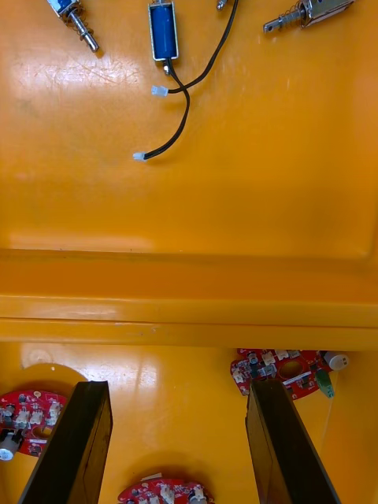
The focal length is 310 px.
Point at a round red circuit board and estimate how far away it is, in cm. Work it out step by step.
Pixel: (147, 491)
Endpoints: (124, 491), (206, 491)
Apparent size = 206 - 124 = 82 px
Actual size ≈ 7.5 cm
Depth = focal length * actual size / apparent size = 310 * 7.5 / 82 = 28.4 cm
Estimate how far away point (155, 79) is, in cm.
19.8
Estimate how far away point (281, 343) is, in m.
0.18
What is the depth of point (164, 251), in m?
0.23
